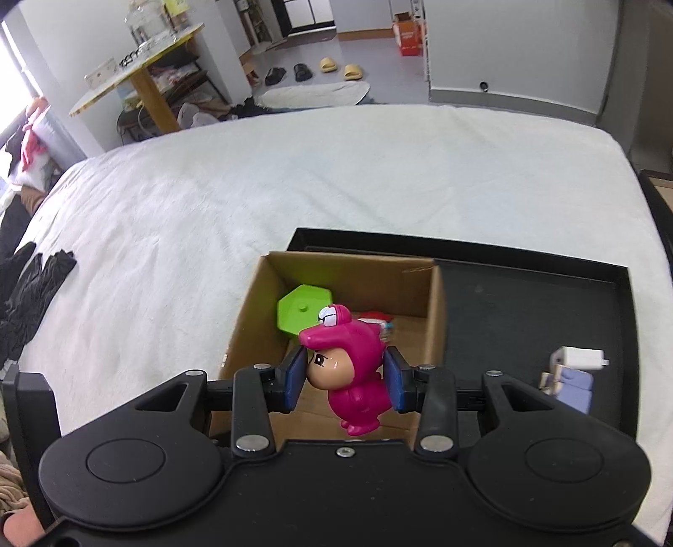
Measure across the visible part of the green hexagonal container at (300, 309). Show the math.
Real size ≈ 5.8 cm
Opposite edges: (276, 325), (330, 290)
Apparent size = √((330 - 276)² + (325 - 290)²) = 64 px
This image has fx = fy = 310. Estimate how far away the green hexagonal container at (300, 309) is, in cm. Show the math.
Distance from the camera = focal length × real size / apparent size = 310 × 5.8 / 64 = 28.1 cm
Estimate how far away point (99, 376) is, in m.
0.352
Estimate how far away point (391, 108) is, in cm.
53.2
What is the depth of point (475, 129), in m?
0.459
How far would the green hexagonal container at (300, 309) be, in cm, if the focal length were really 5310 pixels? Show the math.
Distance from the camera = focal length × real size / apparent size = 5310 × 5.8 / 64 = 481.2 cm
